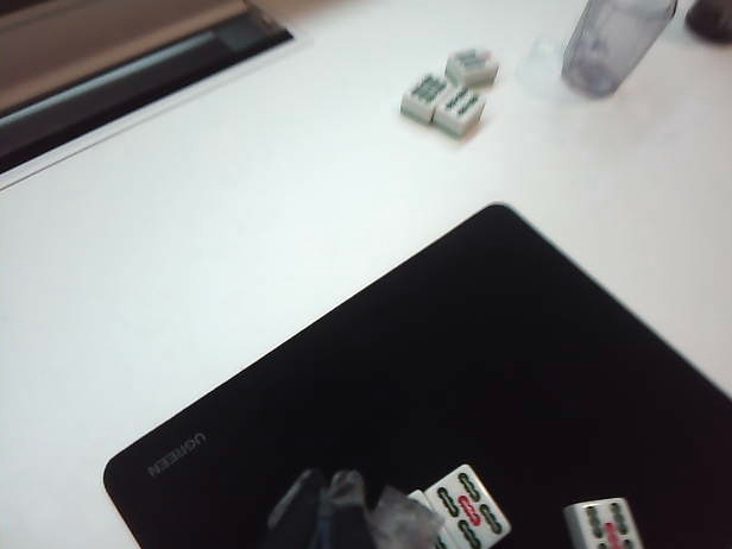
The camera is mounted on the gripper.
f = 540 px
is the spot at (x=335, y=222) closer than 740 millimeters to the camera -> Yes.
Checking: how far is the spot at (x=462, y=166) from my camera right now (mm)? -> 492 millimeters.
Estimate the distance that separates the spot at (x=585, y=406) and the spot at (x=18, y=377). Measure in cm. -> Straight line: 37.5 centimeters.
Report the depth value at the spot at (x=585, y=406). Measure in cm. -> The depth is 37.3 centimeters.
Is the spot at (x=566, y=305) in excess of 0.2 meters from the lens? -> Yes.
